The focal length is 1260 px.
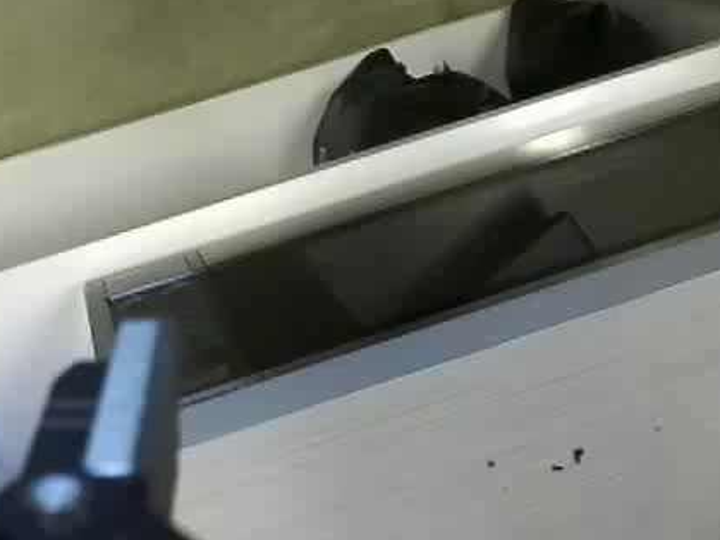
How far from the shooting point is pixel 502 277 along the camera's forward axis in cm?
73.1

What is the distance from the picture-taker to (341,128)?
1.31 m

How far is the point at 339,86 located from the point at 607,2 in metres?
0.30

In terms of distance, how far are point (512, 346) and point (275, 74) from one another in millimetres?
981

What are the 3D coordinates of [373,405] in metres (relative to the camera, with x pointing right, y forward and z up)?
(0.005, 0.552, -0.059)

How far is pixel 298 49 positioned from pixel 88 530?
1409 mm

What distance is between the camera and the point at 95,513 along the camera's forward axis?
0.11 m

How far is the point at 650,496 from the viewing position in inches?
23.49

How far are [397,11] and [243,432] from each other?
3.409 feet

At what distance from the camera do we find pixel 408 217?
0.89 m

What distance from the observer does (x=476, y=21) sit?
1.41 meters

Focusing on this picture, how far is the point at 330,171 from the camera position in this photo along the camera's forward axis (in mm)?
973

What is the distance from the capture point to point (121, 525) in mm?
111

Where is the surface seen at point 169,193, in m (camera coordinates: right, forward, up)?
(-0.211, 1.375, 0.085)

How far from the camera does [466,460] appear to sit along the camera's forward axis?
1.869 ft

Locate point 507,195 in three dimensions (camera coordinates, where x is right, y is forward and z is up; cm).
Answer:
(10.1, 87.8, 5.2)

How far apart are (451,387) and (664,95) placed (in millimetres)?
543
